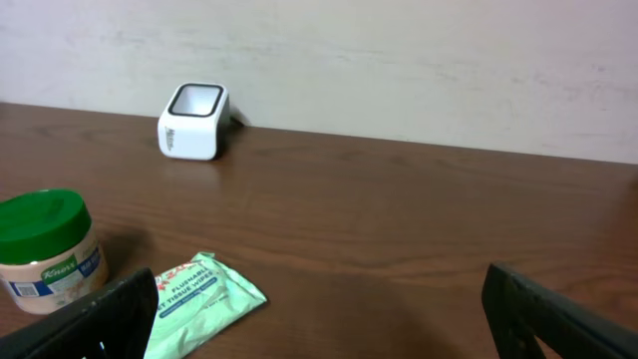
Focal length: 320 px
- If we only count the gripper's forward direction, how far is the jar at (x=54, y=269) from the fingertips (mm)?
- About 112 millimetres, forward only.
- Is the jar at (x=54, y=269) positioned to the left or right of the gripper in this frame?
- Left for the jar at (x=54, y=269).
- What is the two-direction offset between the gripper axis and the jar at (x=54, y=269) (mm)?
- Go 193 millimetres left and 87 millimetres down.
